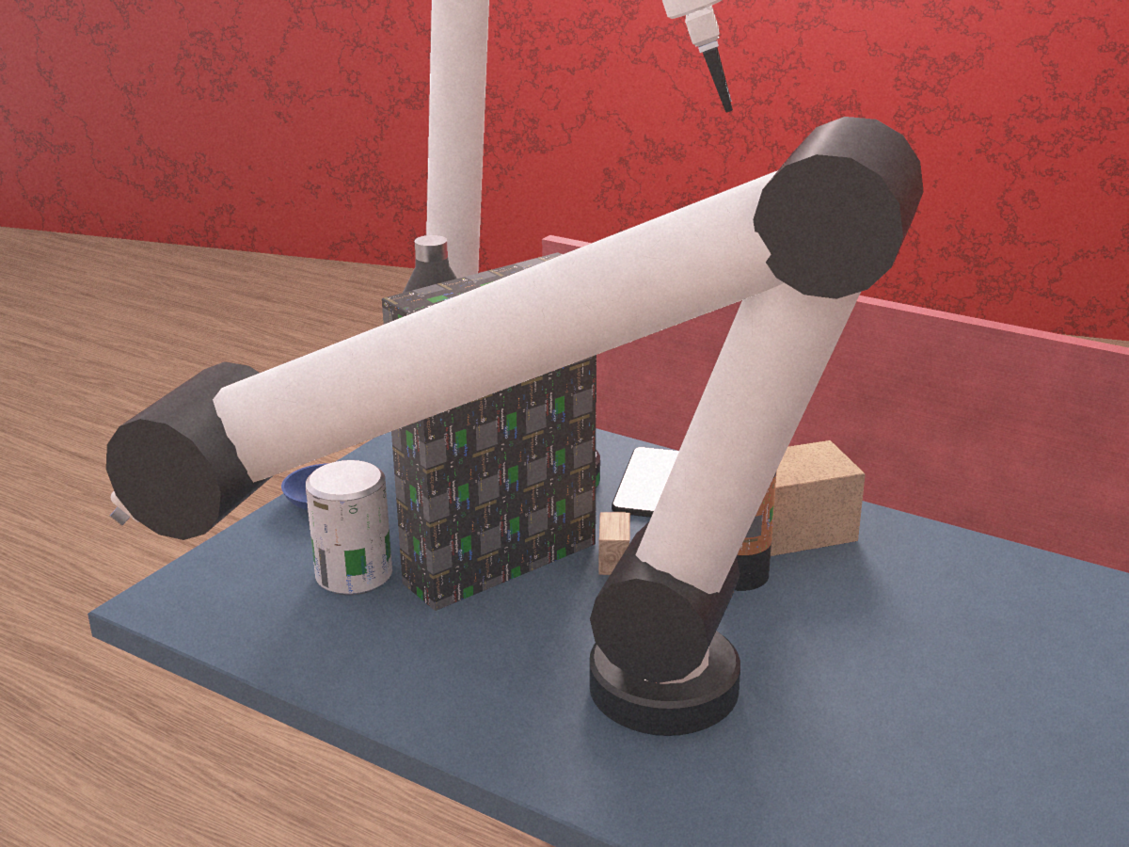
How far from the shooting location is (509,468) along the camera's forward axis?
123.3 centimetres

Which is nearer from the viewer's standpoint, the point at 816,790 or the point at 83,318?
the point at 816,790

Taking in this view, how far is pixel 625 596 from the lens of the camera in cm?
103.9

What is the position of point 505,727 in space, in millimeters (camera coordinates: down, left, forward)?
(249, 48, 1090)

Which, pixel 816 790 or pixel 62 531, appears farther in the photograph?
pixel 62 531

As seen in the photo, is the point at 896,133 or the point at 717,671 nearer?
the point at 896,133

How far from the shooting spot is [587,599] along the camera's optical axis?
4.121 feet

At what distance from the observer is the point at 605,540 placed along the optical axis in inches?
50.20

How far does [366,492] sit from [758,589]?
0.382 meters

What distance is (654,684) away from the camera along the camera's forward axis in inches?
42.64

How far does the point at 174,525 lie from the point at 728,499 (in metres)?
0.405

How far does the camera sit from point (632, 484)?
1.437 meters

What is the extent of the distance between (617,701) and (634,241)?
39.1cm

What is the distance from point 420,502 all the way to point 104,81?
4104 mm

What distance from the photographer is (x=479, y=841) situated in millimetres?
2229

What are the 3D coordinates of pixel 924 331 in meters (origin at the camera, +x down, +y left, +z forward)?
(-0.107, -0.420, 1.553)

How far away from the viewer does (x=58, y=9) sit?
4713 millimetres
